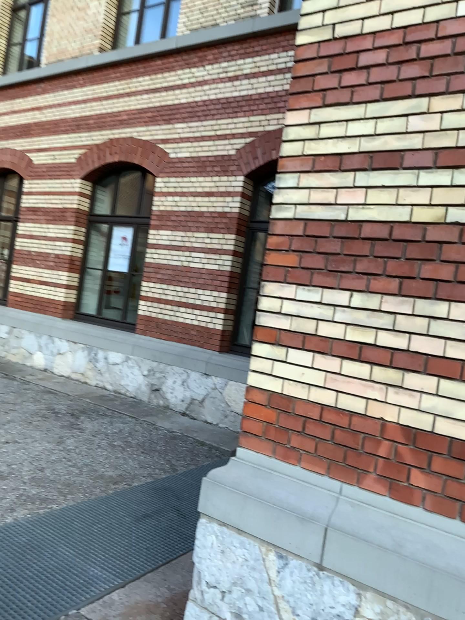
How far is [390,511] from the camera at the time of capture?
194cm

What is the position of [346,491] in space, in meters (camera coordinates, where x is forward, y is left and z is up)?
(2.04, -0.45, -0.74)

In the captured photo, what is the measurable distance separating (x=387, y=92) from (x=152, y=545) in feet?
9.83

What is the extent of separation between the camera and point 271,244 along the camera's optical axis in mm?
2303

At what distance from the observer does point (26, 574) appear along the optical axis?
288 centimetres

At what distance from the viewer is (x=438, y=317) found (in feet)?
6.32

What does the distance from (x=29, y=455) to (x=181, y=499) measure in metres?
1.45

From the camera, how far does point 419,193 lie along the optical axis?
78.4 inches

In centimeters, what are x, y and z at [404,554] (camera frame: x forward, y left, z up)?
(182, -61, -89)

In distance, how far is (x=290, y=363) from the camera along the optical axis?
223cm

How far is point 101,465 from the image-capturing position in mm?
4719

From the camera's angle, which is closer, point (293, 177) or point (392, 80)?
point (392, 80)

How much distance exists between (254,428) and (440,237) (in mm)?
1130

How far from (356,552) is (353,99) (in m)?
1.80

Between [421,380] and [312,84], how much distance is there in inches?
53.2

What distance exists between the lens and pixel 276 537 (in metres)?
2.07

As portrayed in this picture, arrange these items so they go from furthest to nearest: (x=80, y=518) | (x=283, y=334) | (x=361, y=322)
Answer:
(x=80, y=518) > (x=283, y=334) > (x=361, y=322)

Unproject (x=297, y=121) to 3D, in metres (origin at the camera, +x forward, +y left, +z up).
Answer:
(2.30, -0.30, 0.81)

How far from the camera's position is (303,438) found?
218 cm

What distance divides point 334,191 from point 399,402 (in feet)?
2.95

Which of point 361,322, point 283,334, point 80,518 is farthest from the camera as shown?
point 80,518

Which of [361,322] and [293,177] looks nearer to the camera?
[361,322]

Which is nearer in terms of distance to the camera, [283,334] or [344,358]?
[344,358]
